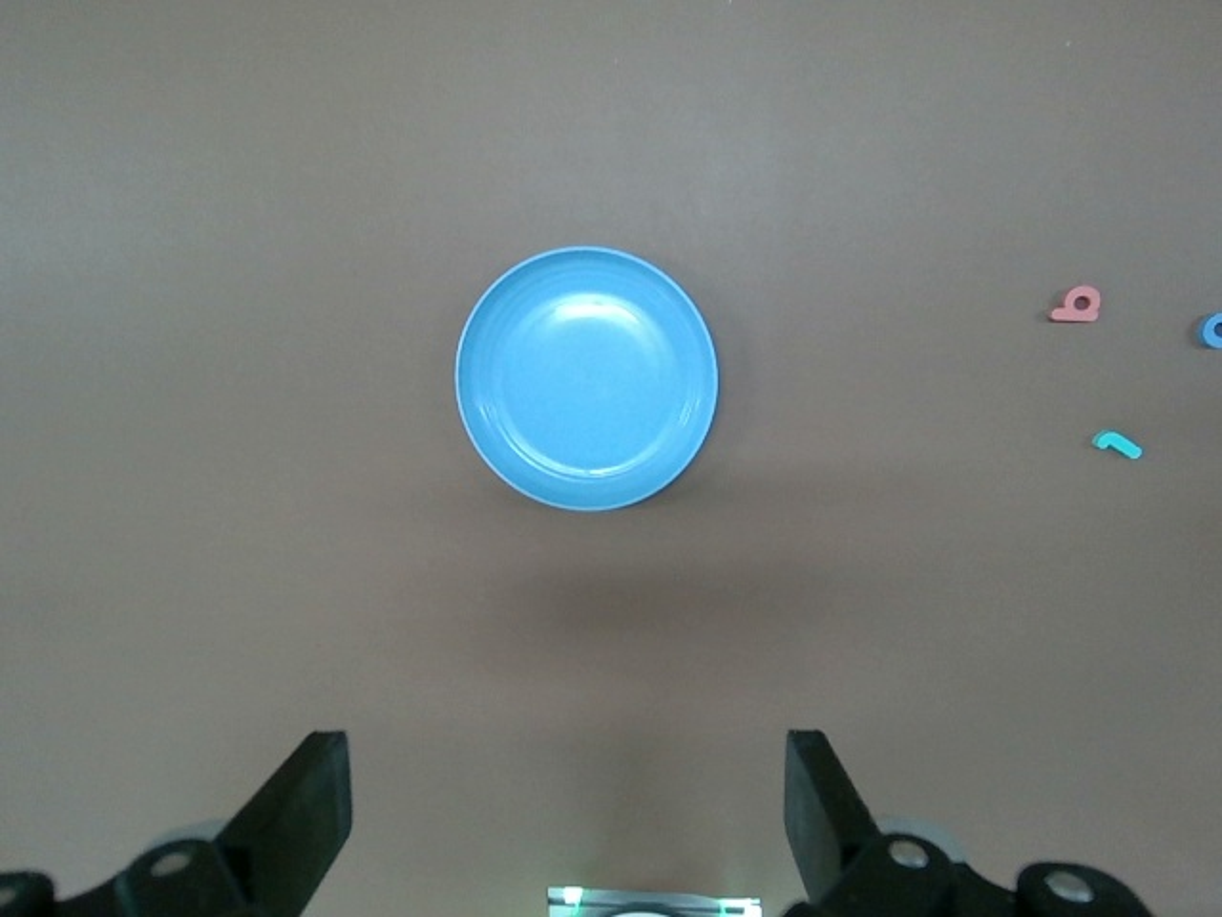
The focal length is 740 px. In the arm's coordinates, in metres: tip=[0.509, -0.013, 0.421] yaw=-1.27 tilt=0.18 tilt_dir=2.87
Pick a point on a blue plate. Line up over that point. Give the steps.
Blue plate: pixel (587, 362)
Spot straight below the gripper: (658, 417)
Gap right in the picture ≈ -0.055 m
Gap up in the picture ≈ 0.042 m
Picture right, in the arm's axes = (cos(yaw), sin(yaw)) = (cos(-1.27), sin(-1.27)) = (0.296, -0.955)
Picture up, in the arm's axes = (-sin(yaw), cos(yaw)) = (0.955, 0.296)
Move = gap right × picture right + gap up × picture up = -0.055 × (0.296, -0.955) + 0.042 × (0.955, 0.296) = (0.024, 0.065) m
Goal = tip + move = (0.509, -0.013) + (0.024, 0.065) = (0.533, 0.052) m
Length of the move = √(0.024² + 0.065²) = 0.069 m
Lined up before moving (within 0.02 m)? 0.069 ≥ 0.02, so no
